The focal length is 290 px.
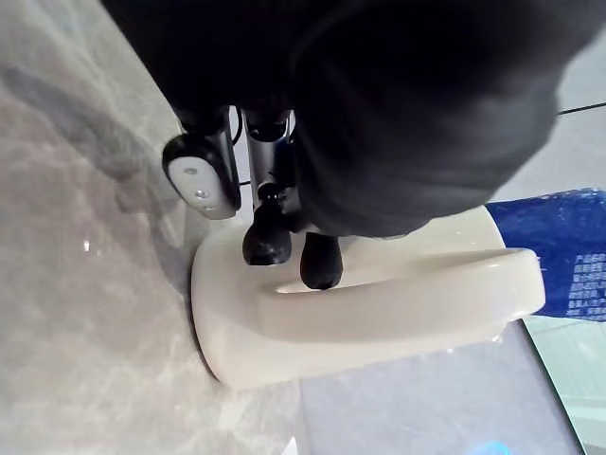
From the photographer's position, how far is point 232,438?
132 millimetres

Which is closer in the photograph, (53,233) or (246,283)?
(53,233)

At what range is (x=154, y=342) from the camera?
0.294ft

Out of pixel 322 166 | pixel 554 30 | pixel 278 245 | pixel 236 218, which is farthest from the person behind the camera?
pixel 236 218

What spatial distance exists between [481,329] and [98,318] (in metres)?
0.127

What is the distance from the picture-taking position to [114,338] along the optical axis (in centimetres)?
7.3

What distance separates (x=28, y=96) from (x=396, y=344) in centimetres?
13.1

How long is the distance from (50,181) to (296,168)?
5.5cm

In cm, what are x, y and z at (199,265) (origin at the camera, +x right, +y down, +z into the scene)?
(-4.5, 1.2, 11.6)

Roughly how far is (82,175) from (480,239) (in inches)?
5.41

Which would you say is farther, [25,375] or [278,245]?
[278,245]

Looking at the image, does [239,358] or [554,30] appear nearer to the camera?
[554,30]

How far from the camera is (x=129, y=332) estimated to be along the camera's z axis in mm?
80

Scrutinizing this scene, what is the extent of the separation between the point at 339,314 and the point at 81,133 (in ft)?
0.344

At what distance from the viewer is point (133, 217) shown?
90 mm

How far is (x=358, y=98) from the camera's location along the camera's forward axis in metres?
0.047

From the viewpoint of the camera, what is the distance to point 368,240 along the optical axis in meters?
0.124

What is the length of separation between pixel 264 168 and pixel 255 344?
0.072m

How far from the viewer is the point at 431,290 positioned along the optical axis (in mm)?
114

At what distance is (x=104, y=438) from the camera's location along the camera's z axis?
0.210 ft

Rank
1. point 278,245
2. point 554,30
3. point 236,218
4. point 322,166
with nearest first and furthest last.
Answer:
point 554,30
point 322,166
point 278,245
point 236,218

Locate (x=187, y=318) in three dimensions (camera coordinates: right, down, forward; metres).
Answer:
(-0.049, 0.032, 0.113)

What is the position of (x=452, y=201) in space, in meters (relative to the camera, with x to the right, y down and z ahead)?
(0.030, -0.007, 0.061)
